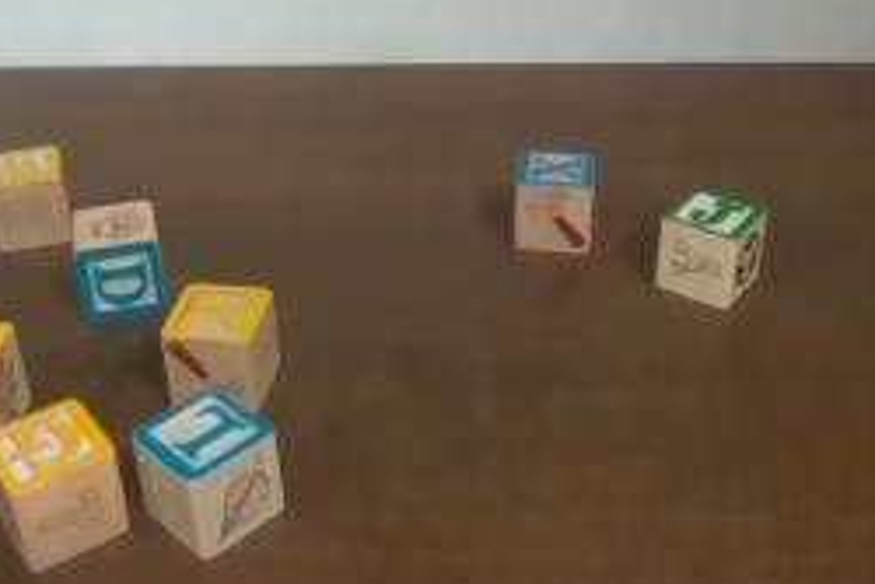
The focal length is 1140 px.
The wooden cube near 211,477 has a width of 4.3 cm.
The distance of the plain-faced cube near 57,466 from the wooden cube near 211,477 is about 4.3 cm.
The camera is separated from the plain-faced cube near 57,466 by 31.3 cm.
Relative to the camera, the wooden cube near 211,477 sits at a depth of 31.2 cm.
